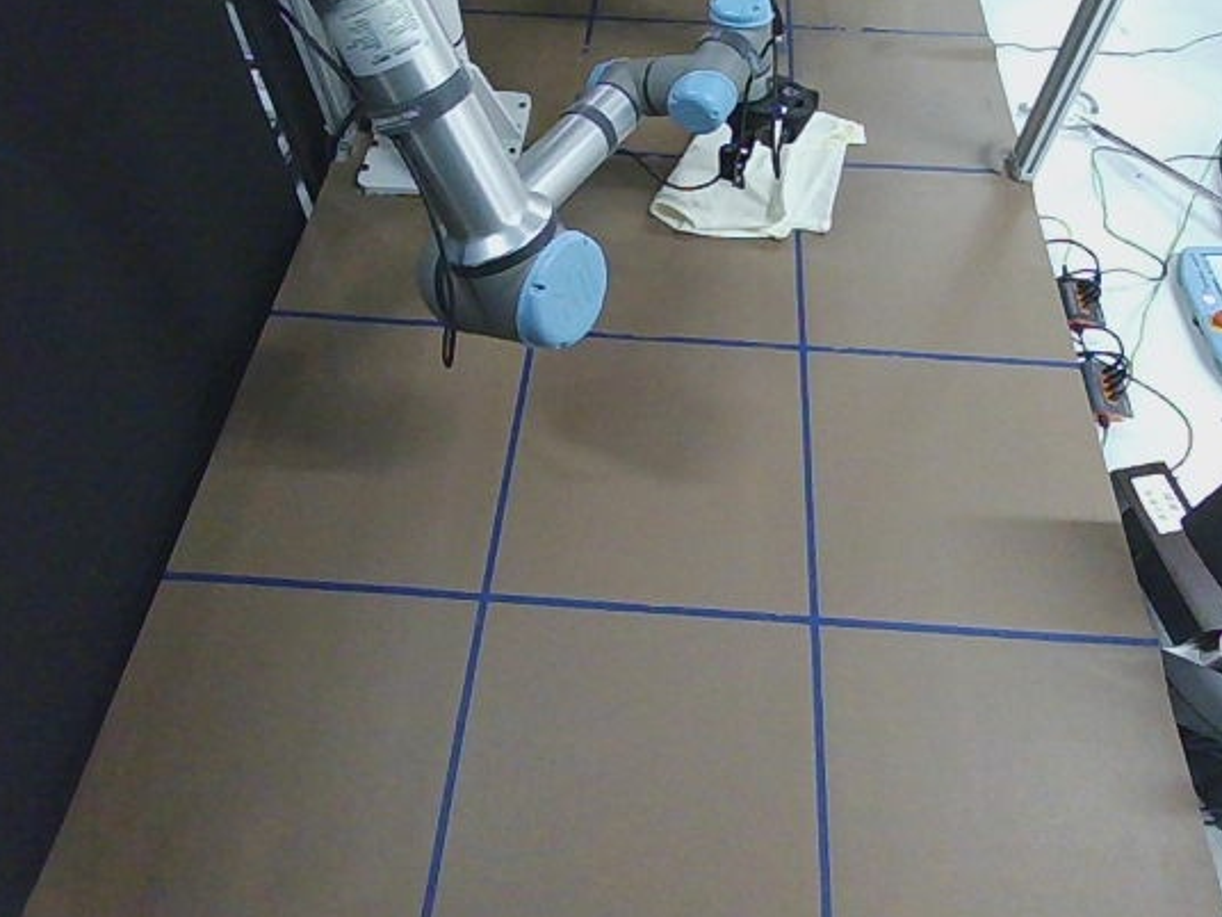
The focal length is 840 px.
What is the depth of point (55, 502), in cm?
89.9
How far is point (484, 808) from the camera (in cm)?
89.0
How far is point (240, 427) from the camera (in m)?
1.151
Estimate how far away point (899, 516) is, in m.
1.082
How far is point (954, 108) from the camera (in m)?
1.556
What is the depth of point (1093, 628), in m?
0.999
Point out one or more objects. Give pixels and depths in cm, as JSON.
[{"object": "white power strip box", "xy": [1163, 505], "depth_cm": 113.1}]
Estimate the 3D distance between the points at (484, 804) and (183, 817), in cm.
31.6
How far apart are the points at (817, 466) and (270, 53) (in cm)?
102.7
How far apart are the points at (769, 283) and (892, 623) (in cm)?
53.8
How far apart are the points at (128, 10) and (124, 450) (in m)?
0.507
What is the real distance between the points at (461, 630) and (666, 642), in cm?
24.4
